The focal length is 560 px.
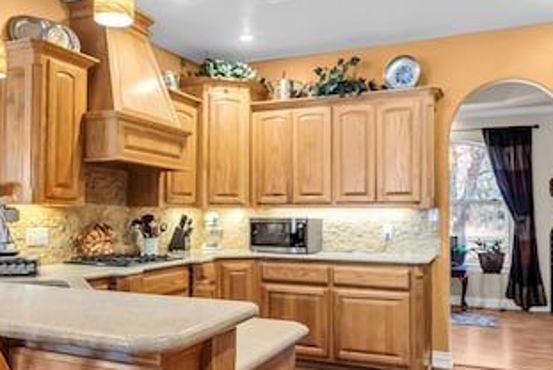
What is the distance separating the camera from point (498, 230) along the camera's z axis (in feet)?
27.6

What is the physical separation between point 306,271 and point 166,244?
134cm

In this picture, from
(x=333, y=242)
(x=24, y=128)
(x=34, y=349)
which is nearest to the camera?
(x=34, y=349)

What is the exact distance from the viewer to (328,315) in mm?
4611

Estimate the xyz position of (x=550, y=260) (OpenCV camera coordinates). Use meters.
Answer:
(3.57, 1.03, 8.02)

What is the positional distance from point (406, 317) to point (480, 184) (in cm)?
468

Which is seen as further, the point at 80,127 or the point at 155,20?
the point at 155,20

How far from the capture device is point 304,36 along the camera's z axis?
5.02 m

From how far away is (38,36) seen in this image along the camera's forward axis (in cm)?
351

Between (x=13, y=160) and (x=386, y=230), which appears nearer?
(x=13, y=160)

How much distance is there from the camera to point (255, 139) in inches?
212

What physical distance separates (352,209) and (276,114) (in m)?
1.12

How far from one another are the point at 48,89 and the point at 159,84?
1.10 meters

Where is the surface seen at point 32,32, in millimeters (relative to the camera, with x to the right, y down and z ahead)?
(-1588, -988, 3512)

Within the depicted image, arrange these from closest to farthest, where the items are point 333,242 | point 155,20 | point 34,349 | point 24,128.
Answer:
point 34,349 < point 24,128 < point 155,20 < point 333,242

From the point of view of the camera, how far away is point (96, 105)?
12.3 feet

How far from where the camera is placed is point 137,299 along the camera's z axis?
1.35 metres

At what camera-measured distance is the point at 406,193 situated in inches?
193

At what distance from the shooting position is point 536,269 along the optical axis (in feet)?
26.4

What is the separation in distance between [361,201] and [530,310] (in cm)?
411

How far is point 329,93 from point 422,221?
4.53 feet

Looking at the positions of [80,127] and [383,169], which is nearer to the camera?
[80,127]

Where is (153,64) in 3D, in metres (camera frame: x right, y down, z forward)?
(-0.97, -0.93, 4.32)
